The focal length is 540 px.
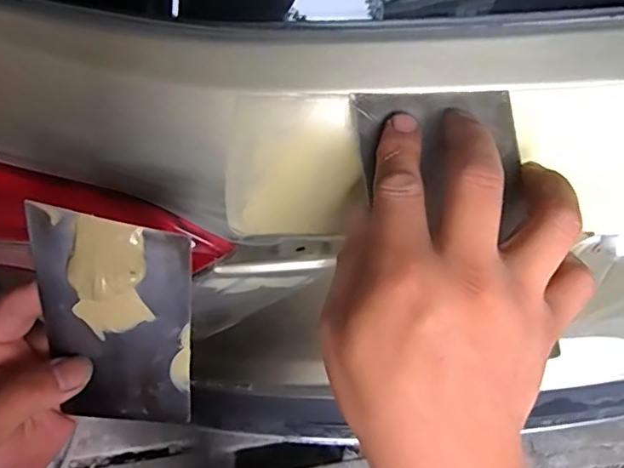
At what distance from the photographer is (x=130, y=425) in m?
1.352

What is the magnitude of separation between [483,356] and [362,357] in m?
0.044

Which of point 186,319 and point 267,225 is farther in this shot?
point 267,225

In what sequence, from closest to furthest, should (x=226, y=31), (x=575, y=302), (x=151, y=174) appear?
(x=575, y=302), (x=226, y=31), (x=151, y=174)

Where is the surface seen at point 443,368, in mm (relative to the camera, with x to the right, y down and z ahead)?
(48, 49, 199)

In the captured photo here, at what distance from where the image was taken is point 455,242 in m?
0.209

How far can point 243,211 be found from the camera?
0.989ft

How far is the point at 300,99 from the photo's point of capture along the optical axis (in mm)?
262

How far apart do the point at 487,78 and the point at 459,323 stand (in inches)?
4.95

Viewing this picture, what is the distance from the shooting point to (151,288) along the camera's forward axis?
0.257 meters

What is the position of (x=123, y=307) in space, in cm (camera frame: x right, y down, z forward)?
(-9.4, 3.6, 26.0)

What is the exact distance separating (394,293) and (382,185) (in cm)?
4.8

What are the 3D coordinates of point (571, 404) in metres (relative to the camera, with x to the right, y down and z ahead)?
(0.350, 0.231, 0.744)

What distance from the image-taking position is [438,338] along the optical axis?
0.657 ft

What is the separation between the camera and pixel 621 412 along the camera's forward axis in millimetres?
753

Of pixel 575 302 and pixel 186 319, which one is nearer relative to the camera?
pixel 575 302

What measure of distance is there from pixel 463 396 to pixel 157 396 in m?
0.175

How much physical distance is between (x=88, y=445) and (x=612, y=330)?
4.061ft

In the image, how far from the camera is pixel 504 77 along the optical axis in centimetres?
26.1

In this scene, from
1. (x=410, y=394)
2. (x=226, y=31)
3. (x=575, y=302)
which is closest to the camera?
(x=410, y=394)

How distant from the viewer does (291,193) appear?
290 mm

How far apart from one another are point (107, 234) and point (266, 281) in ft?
0.523
